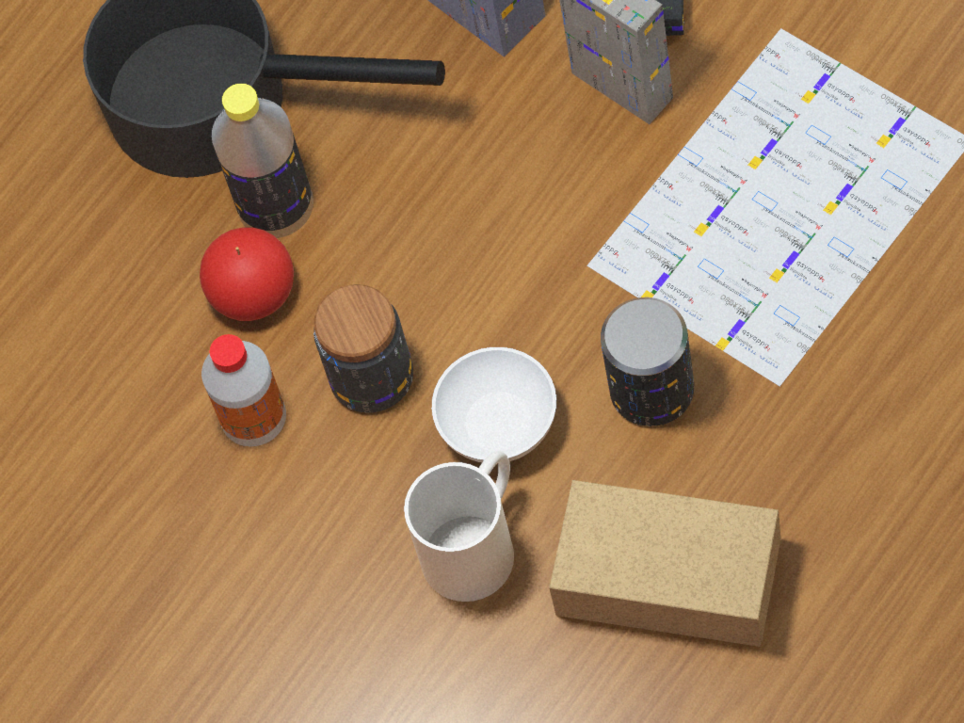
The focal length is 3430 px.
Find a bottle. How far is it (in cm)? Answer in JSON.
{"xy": [262, 163], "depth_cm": 298.3}
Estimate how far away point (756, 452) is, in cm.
295.5
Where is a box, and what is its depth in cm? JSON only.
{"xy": [620, 52], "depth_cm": 302.6}
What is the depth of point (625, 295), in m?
3.037
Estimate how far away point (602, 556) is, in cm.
286.0
